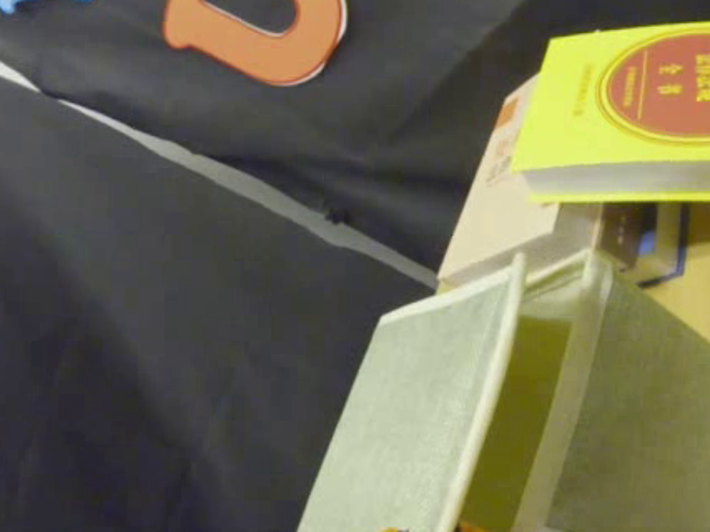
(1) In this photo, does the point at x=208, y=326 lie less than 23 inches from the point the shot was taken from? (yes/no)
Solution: No.
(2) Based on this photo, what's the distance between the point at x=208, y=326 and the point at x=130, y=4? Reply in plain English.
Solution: About 28.4 inches, straight-line.
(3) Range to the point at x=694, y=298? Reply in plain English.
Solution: 13.3 inches, roughly.
